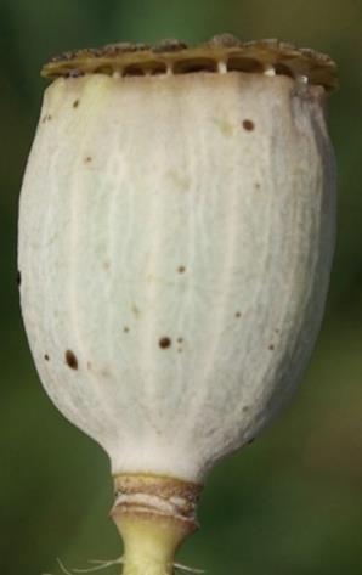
For the pale green capsule at x=176, y=244, the width is 0.012 metres.
